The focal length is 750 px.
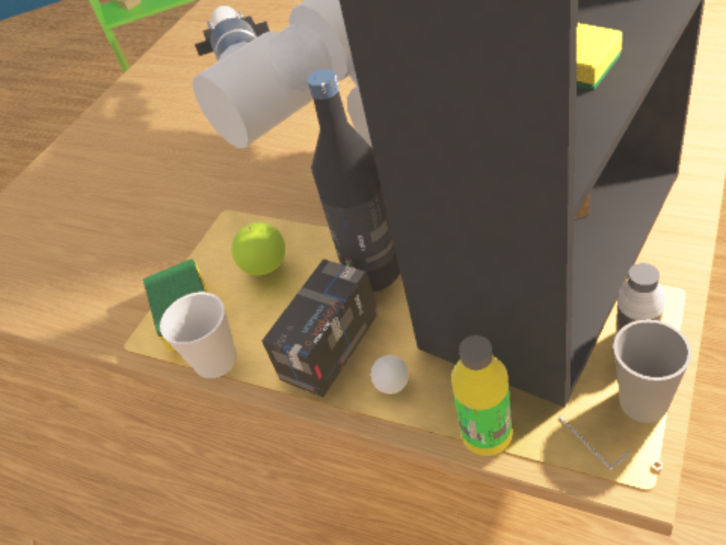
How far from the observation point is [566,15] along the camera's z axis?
46.0 centimetres

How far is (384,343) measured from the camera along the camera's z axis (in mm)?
900

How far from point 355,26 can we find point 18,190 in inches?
34.99

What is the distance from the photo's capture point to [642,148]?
98.1cm

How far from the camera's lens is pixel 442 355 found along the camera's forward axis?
86.3 cm

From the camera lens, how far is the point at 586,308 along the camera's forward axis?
86.1cm

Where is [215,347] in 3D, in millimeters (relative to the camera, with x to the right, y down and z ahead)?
(-169, 86, 870)

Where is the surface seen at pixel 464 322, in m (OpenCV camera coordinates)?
(0.107, 0.053, 0.787)

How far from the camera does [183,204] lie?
1151 millimetres

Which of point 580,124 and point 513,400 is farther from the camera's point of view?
point 513,400

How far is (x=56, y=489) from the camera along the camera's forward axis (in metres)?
1.909

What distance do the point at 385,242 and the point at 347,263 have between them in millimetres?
56

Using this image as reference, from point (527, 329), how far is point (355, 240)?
250 mm

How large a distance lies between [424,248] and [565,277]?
14.7cm

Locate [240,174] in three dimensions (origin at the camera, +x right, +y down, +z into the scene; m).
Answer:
(-0.192, -0.154, 1.176)

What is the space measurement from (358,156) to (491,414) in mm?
309

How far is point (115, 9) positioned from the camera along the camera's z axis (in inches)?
94.21

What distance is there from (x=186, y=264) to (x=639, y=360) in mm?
577

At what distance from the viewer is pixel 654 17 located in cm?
76.0
